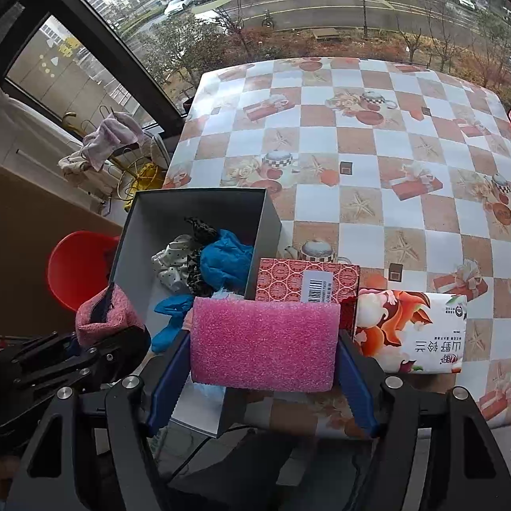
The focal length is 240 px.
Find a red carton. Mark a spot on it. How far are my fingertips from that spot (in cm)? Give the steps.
Where the fingertips would meet: at (264, 337), depth ≈ 12.9 cm
Red carton: at (282, 278), depth ≈ 18.1 cm
Forward = object depth − fingertip depth = 18.1 − 12.9 = 5.2 cm
Right of the fingertips ≈ 1.4 cm
Down from the fingertips ≈ -3.0 cm
Straight-line distance = √(forward² + right² + down²) = √(5.2² + 1.4² + (-3.0)²) = 6.2 cm
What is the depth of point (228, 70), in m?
0.46
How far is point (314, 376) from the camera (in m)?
0.10
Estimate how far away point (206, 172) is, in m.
0.40
